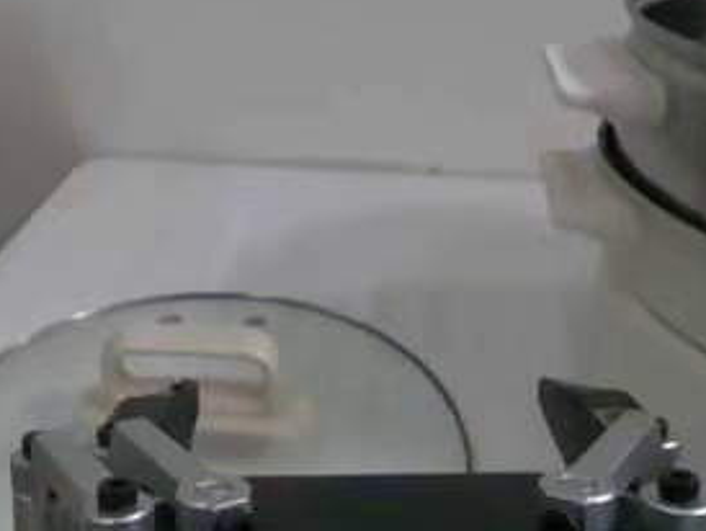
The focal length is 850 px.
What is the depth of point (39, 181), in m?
0.80
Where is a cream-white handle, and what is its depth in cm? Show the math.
Pixel: (604, 81)
Edge pixels: (552, 82), (658, 82)
Size in pixels = 658 - 552 = 106 px
True size ≈ 4.5 cm
Depth = focal length · true size / size in pixels = 850 · 4.5 / 106 = 36.1 cm
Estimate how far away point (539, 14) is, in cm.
70.1
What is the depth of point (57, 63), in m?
0.75
